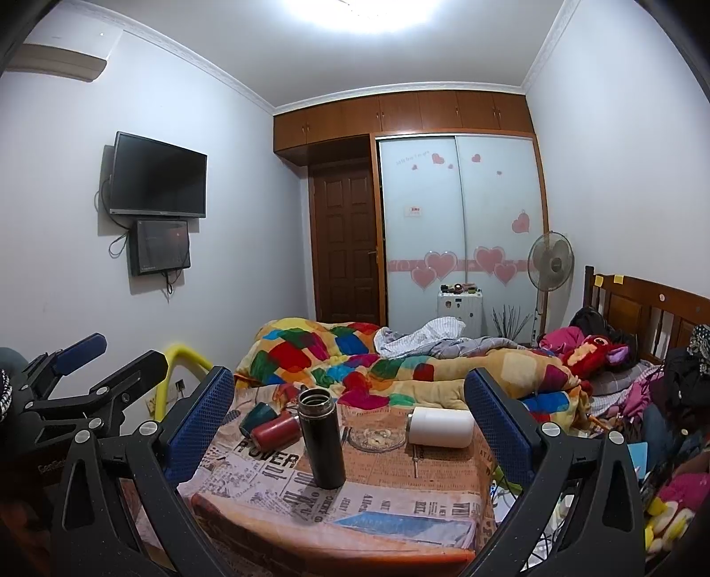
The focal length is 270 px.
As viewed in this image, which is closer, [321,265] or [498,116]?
[498,116]

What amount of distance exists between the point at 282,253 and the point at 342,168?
4.027 feet

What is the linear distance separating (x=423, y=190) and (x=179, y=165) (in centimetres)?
189.8

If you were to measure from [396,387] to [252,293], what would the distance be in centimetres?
166.6

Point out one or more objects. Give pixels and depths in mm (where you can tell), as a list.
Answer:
- white cup (440, 426): 478 mm
- glass dish (377, 437)
- dark green cup (258, 415): 581 mm
- red cup (276, 430): 544 mm

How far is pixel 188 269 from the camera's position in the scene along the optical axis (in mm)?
1531

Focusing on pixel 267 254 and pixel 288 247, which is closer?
pixel 267 254

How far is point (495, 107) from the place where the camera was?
1803mm

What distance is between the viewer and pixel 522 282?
2.034m

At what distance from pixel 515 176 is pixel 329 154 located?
1.902 meters

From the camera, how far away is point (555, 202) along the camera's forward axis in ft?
5.493

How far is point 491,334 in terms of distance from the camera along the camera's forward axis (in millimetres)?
2143

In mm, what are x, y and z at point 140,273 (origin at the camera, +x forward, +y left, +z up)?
(1100, 1040, 101)

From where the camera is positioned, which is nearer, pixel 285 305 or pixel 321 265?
pixel 285 305

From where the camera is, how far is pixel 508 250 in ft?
6.709

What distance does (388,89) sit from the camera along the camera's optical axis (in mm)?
2021

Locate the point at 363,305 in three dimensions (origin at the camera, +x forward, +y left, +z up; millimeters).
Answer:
(3146, -194, -137)

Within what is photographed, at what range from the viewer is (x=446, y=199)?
215.3 centimetres
